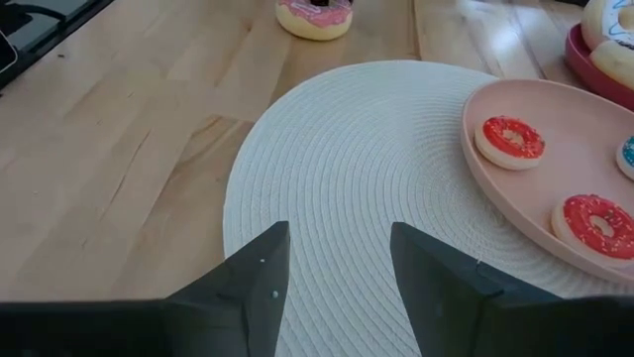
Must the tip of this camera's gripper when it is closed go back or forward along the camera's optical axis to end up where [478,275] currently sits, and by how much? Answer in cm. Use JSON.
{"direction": "back", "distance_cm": 4.0}

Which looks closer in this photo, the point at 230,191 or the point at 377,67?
the point at 230,191

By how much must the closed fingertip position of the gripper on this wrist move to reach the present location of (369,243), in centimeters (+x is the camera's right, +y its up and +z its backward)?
(2.3, -1.9, -8.6)

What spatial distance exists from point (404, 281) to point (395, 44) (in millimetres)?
323

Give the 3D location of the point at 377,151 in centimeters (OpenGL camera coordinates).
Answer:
(4.7, 2.3, -24.4)

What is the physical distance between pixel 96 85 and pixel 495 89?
1.078 feet

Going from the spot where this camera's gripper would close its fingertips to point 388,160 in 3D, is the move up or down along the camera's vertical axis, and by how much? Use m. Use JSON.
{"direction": "up", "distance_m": 0.035}

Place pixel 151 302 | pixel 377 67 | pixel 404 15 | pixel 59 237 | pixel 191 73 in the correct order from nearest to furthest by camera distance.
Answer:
1. pixel 151 302
2. pixel 59 237
3. pixel 191 73
4. pixel 377 67
5. pixel 404 15

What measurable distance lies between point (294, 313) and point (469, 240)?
0.121 m

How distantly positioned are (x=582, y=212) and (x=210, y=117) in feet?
0.863

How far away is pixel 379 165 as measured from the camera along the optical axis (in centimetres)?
23.6

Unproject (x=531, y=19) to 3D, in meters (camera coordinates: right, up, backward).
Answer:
(0.305, 0.229, -0.451)

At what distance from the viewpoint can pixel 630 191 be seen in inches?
9.68

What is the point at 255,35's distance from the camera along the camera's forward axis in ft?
1.077

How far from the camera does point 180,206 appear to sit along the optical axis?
0.196m

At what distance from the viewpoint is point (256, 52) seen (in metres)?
0.309

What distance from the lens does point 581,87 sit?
351 millimetres

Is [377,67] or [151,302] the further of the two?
[377,67]

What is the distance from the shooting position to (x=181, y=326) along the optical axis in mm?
35

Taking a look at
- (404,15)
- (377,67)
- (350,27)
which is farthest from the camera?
(404,15)

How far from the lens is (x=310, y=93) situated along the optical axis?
0.905ft

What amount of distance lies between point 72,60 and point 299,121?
0.646 feet

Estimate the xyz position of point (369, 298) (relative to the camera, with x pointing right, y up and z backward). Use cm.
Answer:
(3.0, -6.3, -17.4)

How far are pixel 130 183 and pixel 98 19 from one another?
21.3 cm

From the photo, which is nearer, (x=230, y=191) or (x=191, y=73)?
(x=230, y=191)

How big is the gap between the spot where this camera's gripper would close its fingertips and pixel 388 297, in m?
0.086

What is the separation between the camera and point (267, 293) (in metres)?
0.071
